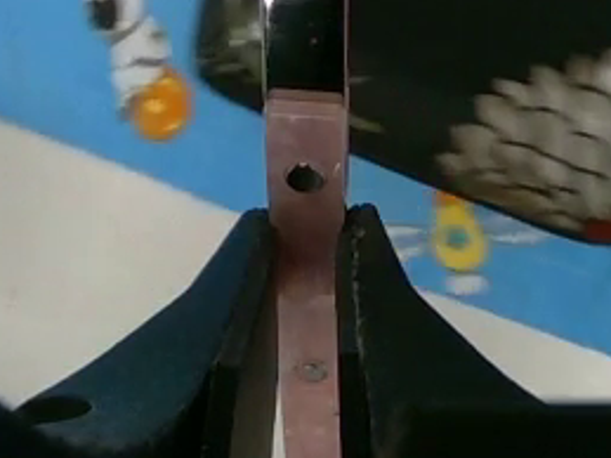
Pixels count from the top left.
camera to the spot at pixel column 470, row 331 distance pls
Report lengths in inches. Tell me briefly.
Looks like 15.0 inches.
How far from the camera would you say the spot at pixel column 239, row 232 is (inches)? Tell me briefly.
That's 5.1 inches.
camera to the spot at pixel column 175, row 286 distance pls
Report lengths in inches. Tell me briefly.
17.3 inches from the camera.
Pick the farther one: the spot at pixel column 93, row 43 or the spot at pixel column 338, row 27. Tell me briefly.
The spot at pixel column 93, row 43 sits farther back.
